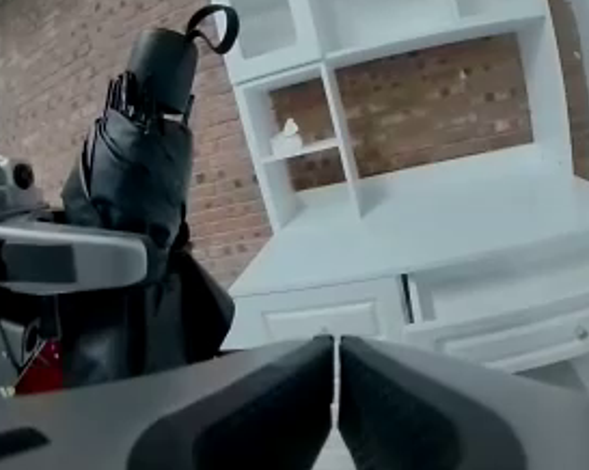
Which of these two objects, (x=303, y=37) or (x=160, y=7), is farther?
(x=160, y=7)

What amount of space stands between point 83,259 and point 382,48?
0.992 meters

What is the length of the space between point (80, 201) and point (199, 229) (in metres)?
1.395

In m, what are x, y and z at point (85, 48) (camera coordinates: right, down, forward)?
(-1.089, -0.888, 1.347)

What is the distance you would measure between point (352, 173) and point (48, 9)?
6.125 ft

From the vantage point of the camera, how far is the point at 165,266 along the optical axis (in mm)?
198

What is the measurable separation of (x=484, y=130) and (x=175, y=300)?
127.0cm

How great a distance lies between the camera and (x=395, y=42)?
792 mm

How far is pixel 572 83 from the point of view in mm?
918

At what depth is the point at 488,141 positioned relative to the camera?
109.5 cm

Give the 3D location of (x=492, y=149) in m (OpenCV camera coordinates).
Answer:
(0.779, -0.318, 1.104)

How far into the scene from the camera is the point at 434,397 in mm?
74

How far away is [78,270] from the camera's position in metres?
0.148

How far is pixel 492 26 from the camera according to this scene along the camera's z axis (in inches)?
29.44

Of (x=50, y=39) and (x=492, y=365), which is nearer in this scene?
(x=492, y=365)

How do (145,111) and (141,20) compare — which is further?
(141,20)

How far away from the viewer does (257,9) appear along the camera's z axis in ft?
2.798

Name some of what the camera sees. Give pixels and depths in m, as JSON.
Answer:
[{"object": "drawer", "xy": [546, 289], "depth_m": 0.603}]
